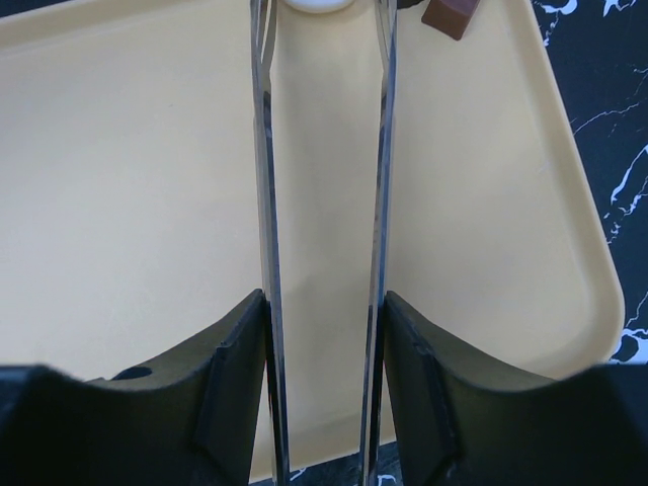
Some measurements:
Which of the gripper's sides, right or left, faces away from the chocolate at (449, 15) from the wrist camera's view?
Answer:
left
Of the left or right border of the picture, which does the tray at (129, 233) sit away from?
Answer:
right
